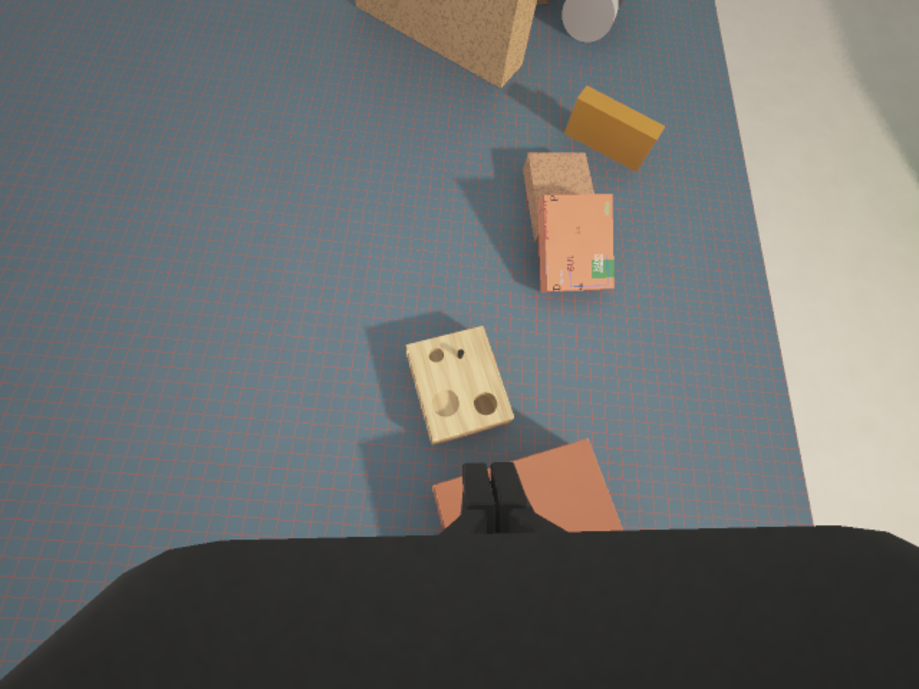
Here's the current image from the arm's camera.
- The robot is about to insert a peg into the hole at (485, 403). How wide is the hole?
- 0.7 in.
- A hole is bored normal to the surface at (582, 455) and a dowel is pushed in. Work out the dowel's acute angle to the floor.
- 90 deg.
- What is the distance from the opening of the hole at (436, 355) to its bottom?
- 0.4 in.
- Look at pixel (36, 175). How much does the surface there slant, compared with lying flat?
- 0 deg.
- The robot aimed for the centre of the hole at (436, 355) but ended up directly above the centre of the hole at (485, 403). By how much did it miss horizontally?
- 2.1 in.
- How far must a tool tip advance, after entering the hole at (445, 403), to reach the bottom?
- 0.2 in.
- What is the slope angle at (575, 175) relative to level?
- 0 deg.
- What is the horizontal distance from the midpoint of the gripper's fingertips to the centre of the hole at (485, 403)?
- 3.0 in.
